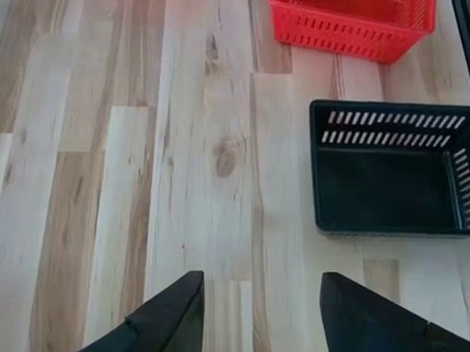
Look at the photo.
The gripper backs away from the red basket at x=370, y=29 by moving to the left.
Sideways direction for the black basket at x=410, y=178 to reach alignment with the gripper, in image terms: left.
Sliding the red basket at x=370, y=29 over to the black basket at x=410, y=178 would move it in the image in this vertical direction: down.
